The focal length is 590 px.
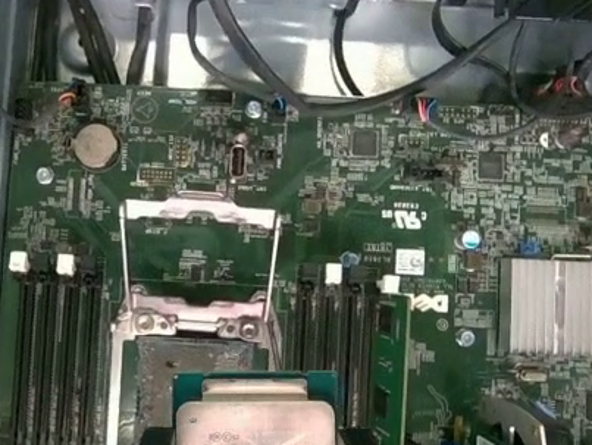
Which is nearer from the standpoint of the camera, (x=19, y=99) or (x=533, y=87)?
(x=19, y=99)

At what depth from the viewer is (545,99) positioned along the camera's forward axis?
27.9 centimetres

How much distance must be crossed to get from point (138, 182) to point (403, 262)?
125mm

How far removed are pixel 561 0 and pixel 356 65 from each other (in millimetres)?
95

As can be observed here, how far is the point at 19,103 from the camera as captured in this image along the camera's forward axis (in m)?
0.247

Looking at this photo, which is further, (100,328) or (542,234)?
(542,234)

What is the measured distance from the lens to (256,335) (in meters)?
0.257

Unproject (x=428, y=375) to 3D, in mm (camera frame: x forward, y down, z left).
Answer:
(270, 68, -58)

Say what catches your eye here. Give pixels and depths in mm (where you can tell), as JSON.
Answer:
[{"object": "cpu cover", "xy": [196, 210]}, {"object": "circuit board", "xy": [419, 182], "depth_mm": 275}, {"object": "heatsink", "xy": [557, 304], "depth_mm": 268}]

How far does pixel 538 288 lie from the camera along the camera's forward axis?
26.6 centimetres

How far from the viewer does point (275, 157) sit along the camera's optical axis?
0.878 ft

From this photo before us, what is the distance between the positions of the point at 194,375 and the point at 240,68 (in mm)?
171

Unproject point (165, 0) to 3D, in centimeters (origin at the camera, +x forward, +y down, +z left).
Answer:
(28.2, -11.0, 6.5)

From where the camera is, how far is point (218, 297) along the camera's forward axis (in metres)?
0.261

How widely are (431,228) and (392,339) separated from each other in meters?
0.059

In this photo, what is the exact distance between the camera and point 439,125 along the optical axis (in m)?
0.264

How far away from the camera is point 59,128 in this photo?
25.8cm
